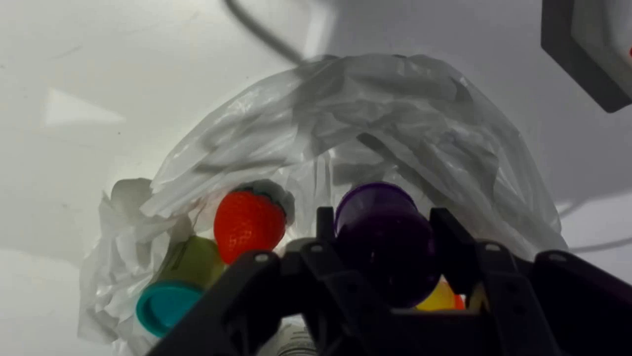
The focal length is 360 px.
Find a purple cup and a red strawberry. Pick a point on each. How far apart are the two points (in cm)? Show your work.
Purple cup: at (385, 238), depth ≈ 14.5 cm
Red strawberry: at (249, 225), depth ≈ 21.7 cm
Difference across the image ≈ 6.8 cm
Depth difference = 21.7 − 14.5 = 7.2 cm
Straight-line distance = √(difference across the image² + depth difference²) = √(6.8² + 7.2²) = 9.9 cm
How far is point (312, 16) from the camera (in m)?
0.195
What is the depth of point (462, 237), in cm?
13.6
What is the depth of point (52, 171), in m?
0.242
